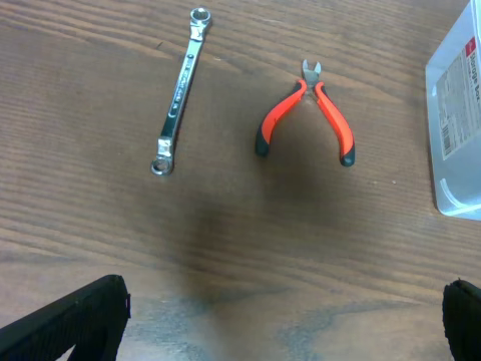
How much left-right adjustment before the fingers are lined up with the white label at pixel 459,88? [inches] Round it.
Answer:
Something like 5 in to the right.
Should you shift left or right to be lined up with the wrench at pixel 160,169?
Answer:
Left.
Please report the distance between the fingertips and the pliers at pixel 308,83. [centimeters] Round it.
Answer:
Estimated at 24 cm.
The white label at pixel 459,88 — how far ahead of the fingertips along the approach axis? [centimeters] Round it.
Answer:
About 17 cm along the axis.
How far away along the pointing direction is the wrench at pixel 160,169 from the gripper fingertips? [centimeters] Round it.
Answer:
I'd say 16 cm.
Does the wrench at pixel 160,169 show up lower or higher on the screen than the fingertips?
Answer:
In the picture, the wrench at pixel 160,169 appears higher than the fingertips.
